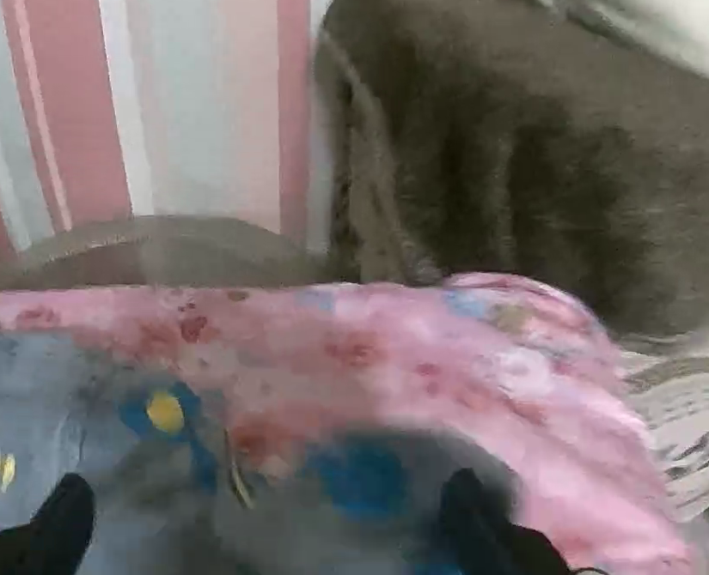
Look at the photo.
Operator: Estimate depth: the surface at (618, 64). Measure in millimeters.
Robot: The depth is 388 mm.
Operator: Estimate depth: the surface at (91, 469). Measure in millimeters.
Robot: The depth is 202 mm.
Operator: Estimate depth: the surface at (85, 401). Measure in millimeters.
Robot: The depth is 228 mm.
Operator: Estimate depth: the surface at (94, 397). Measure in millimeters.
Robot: The depth is 230 mm.
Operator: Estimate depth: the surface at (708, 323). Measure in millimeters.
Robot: The depth is 366 mm.
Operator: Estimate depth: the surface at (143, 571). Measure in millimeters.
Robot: The depth is 170 mm.
